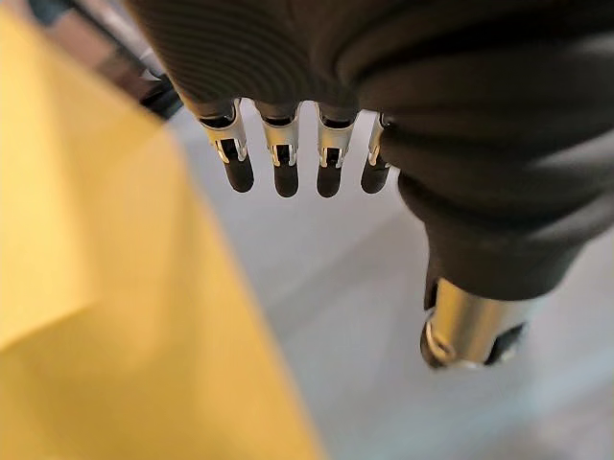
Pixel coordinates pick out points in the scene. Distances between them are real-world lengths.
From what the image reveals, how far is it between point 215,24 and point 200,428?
0.603 feet

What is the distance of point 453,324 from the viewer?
0.06 m

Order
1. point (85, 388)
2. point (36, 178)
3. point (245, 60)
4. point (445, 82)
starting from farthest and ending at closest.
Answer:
point (36, 178), point (85, 388), point (245, 60), point (445, 82)

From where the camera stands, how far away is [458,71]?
1.72 inches

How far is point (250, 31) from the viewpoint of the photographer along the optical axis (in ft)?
0.21

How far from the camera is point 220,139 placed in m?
0.14

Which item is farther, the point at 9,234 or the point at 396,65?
the point at 9,234

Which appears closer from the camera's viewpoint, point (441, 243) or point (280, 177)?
point (441, 243)

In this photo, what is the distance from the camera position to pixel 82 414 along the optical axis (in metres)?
0.12

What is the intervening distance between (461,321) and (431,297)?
0.038 ft

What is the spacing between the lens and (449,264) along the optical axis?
6.4cm

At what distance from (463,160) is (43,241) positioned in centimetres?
19.1

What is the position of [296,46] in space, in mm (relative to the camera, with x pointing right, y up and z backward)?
(-4, 41, -62)

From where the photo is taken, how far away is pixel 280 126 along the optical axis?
140 millimetres

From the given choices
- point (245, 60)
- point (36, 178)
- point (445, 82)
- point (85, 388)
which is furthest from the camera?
point (36, 178)

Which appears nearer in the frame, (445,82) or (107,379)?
(445,82)

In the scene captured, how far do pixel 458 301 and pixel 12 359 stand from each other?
16.6 centimetres

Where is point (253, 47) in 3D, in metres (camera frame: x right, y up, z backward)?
(-0.014, 0.044, -0.067)

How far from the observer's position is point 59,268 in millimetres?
147

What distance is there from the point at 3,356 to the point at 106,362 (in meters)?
0.04

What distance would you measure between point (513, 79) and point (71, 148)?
25.3 centimetres

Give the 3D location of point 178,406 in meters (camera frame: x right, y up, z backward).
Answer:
(-0.073, -0.090, -0.157)

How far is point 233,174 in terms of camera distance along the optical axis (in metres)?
0.16
